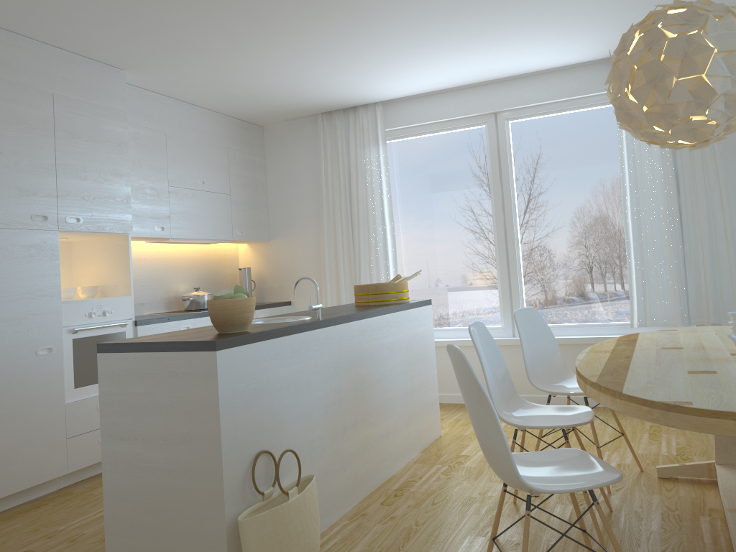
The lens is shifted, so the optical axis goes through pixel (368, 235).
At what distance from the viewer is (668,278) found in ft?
15.4

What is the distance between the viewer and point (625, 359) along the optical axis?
2.65m

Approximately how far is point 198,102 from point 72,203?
1.73 metres

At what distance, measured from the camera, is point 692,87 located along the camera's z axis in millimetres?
2475

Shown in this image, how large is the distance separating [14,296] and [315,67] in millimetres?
2519

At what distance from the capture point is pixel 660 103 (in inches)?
99.6

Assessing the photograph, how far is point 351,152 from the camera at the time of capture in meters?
5.87

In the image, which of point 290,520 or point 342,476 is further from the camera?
point 342,476

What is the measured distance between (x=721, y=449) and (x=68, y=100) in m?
4.20

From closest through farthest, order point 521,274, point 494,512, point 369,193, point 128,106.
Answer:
point 494,512, point 128,106, point 521,274, point 369,193

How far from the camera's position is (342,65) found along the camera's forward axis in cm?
468

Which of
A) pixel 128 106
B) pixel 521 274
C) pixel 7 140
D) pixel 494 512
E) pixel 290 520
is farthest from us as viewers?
pixel 521 274

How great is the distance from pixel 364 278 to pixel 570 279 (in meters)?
1.77

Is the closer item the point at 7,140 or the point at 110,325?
the point at 7,140

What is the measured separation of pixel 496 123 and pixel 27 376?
3994mm

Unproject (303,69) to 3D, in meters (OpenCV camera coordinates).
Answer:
(-0.48, -1.24, 4.72)

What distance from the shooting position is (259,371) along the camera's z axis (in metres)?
2.56

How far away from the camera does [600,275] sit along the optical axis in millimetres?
5095

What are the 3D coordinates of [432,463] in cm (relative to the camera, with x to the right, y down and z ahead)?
(38, 136, 380)

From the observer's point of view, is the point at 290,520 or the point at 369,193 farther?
the point at 369,193

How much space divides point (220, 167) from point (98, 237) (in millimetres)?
1503

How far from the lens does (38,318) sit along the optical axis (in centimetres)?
369

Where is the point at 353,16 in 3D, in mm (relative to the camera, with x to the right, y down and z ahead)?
(-88, -1318, 3817)
